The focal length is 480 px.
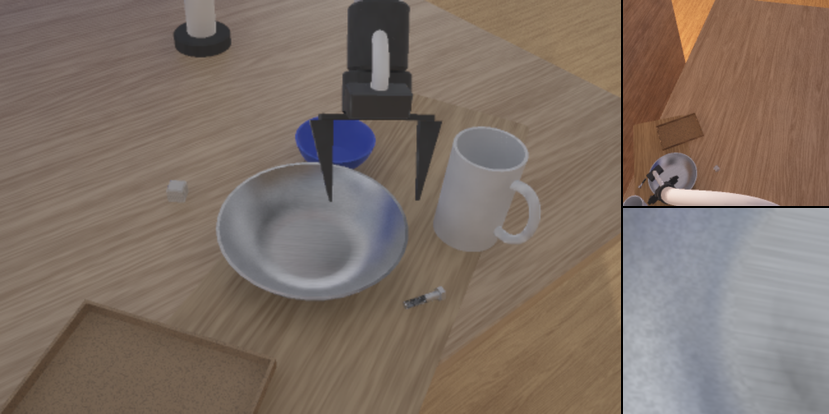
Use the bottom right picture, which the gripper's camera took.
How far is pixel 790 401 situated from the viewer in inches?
5.87

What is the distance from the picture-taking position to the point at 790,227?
153 millimetres

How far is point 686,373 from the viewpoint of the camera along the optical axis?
0.460ft

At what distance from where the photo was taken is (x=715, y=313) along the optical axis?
0.15 m
